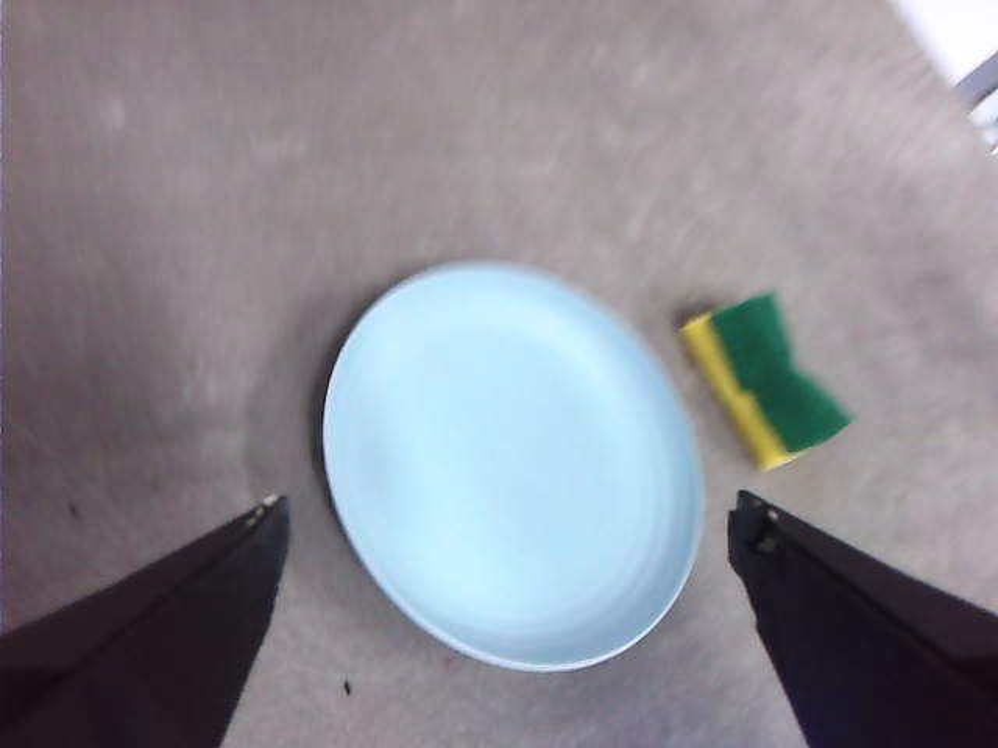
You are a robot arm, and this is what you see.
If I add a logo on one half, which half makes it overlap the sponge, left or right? Right.
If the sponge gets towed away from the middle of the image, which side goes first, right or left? Right.
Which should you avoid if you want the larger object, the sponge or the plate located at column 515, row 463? The sponge.
